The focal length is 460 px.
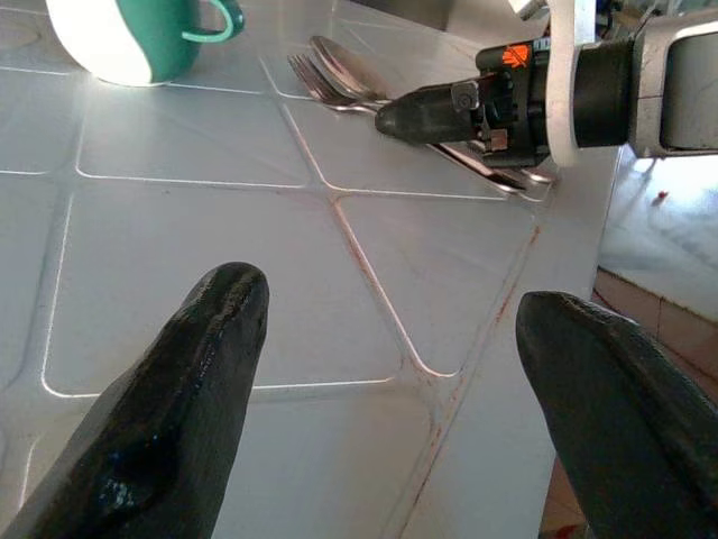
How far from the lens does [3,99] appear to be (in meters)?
0.23

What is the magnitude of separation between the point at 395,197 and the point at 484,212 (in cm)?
4.4

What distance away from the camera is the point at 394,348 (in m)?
0.15

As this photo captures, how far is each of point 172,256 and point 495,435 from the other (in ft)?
0.40

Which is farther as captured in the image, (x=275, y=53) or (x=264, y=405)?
(x=275, y=53)

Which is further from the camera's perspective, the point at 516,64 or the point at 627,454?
the point at 516,64

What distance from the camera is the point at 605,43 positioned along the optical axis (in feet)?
0.66

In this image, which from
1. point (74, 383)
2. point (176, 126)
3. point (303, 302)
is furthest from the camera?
point (176, 126)

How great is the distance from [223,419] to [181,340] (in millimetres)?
15

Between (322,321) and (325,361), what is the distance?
16 millimetres

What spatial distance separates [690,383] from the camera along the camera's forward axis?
65mm

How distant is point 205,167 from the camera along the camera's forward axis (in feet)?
0.69

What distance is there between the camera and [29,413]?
0.11 m

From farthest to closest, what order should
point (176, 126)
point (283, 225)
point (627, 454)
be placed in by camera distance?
point (176, 126), point (283, 225), point (627, 454)

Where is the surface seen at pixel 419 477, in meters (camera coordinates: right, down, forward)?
(0.014, 0.055, 0.117)

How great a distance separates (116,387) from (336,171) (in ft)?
0.58

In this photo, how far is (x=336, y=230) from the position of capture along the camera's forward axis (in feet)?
0.63

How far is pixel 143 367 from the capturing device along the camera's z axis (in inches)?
2.56

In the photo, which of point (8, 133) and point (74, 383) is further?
point (8, 133)

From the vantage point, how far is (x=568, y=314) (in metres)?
0.08

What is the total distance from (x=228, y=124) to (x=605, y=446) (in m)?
0.23

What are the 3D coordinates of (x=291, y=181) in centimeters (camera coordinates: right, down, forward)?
(-3.4, -4.0, 21.4)

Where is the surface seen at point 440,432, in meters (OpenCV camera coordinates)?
(0.022, 0.047, 0.127)
